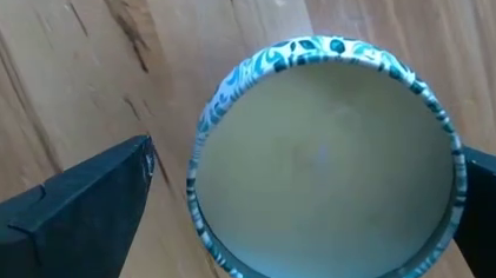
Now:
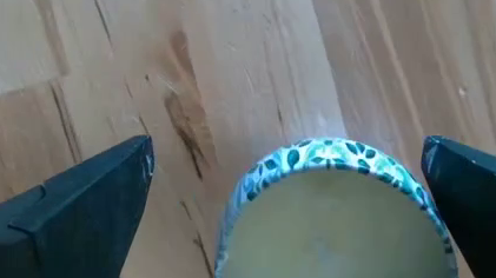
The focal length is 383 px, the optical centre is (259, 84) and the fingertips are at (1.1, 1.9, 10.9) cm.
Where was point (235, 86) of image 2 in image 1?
out of view
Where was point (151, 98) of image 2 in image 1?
out of view
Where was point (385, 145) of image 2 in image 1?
[351, 24]
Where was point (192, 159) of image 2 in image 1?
[135, 51]
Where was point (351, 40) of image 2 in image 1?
out of view
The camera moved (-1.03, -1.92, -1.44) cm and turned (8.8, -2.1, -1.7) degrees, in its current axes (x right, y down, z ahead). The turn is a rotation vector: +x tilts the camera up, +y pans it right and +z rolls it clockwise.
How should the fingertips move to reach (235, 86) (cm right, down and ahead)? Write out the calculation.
Match in image 1: out of view, so can't triangulate
Depth by eye ≈ 12.9 cm
Right of the camera = (x - centre x) × depth / focal length = (235 - 259) × 12.9 / 383 = -0.8 cm
Down from the camera = (y - centre y) × depth / focal length = (86 - 84) × 12.9 / 383 = 0.1 cm
From the fingertips = (right, down, depth) - fingertips = (-0.8, 0.1, 12.9) - (1.1, 1.9, 10.9) = (-1.9, -1.8, 2.0) cm
If I closed now, would that point be between the fingertips? no
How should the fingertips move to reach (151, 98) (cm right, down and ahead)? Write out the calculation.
Match in image 1: out of view, so can't triangulate
Depth by eye ≈ 13.3 cm
Right of the camera = (x - centre x) × depth / focal length = (151 - 259) × 13.3 / 383 = -3.8 cm
Down from the camera = (y - centre y) × depth / focal length = (98 - 84) × 13.3 / 383 = 0.5 cm
From the fingertips = (right, down, depth) - fingertips = (-3.8, 0.5, 13.3) - (1.1, 1.9, 10.9) = (-4.9, -1.4, 2.4) cm
If I closed now, would that point be between the fingertips? no
